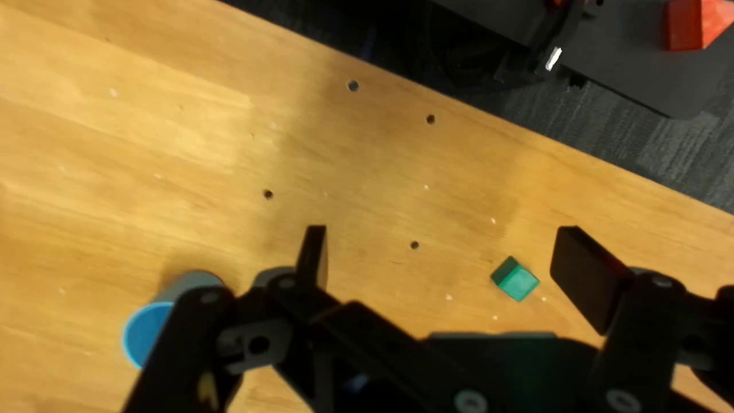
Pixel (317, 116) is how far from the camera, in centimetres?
41.4 cm
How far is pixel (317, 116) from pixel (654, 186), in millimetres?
377 mm
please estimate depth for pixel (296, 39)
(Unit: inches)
15.5 in
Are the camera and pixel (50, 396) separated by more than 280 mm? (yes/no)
yes
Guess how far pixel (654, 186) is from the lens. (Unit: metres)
0.468 m
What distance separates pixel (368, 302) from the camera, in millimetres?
473 mm
